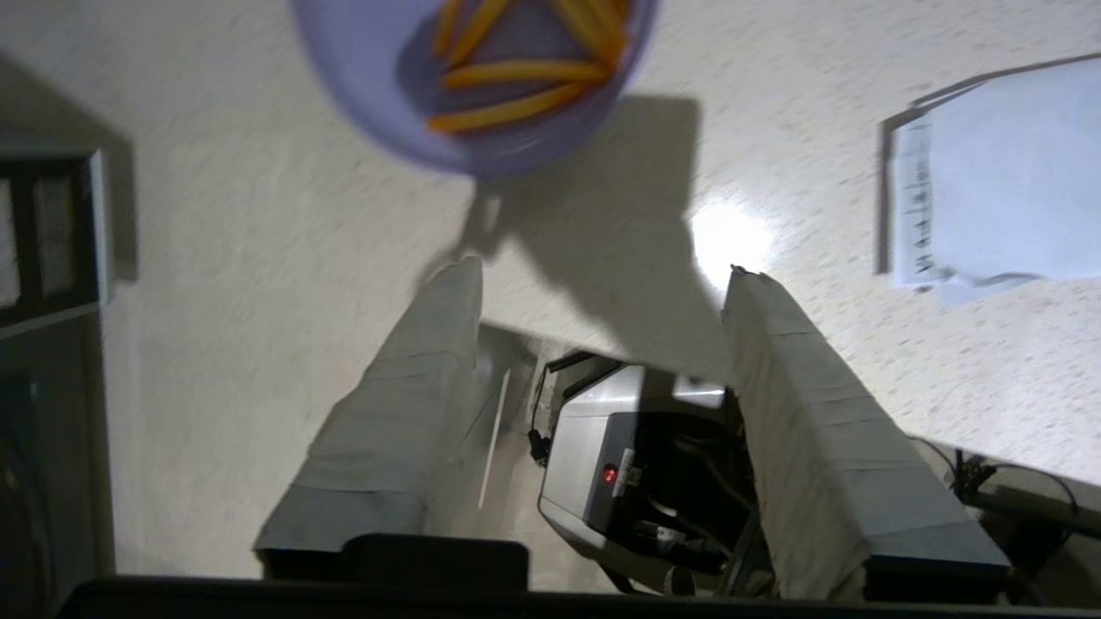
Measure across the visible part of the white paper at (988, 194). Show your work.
True span ≈ 11.2 cm
Opposite edges: (988, 74), (988, 294)
Apparent span = 294 − 74 = 220 px
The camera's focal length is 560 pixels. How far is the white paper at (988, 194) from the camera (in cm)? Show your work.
Depth = focal length × true span ÷ apparent span = 560 × 11.2 ÷ 220 = 28.5 cm
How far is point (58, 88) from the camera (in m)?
0.343
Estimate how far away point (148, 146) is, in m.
0.348
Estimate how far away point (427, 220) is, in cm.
34.1
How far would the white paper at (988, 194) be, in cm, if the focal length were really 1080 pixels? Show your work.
Depth = focal length × true span ÷ apparent span = 1080 × 11.2 ÷ 220 = 55.0 cm
